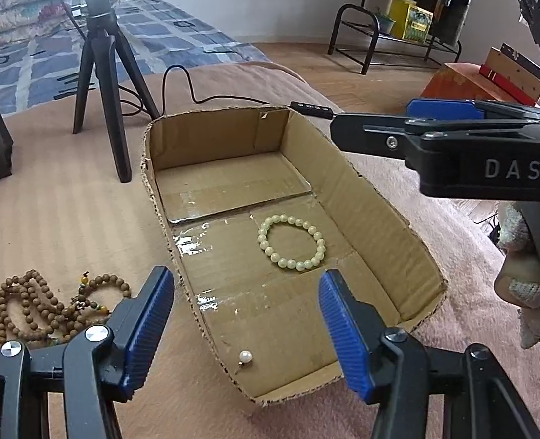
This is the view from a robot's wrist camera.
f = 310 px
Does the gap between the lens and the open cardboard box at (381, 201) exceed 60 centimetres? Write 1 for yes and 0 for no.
0
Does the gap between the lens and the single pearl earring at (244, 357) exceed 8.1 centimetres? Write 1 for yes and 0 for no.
1
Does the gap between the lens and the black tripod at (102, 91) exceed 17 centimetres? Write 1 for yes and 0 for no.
1
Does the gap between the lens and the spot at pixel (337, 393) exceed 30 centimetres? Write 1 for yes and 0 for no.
0
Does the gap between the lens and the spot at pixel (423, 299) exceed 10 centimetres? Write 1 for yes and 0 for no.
1
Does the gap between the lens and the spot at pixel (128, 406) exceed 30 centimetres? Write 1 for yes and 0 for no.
0
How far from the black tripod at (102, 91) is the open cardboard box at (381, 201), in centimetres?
28.9 centimetres
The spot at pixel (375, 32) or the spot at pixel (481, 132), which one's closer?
the spot at pixel (481, 132)
